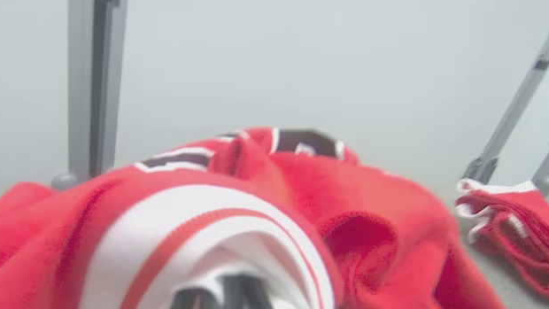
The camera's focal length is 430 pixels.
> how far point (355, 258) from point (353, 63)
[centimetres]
70.7 cm
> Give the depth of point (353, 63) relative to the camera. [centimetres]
81.0 cm
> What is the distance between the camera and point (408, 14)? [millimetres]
822 mm
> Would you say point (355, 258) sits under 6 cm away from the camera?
nope
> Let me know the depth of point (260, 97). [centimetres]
73.9 cm
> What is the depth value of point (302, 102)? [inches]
31.0 in
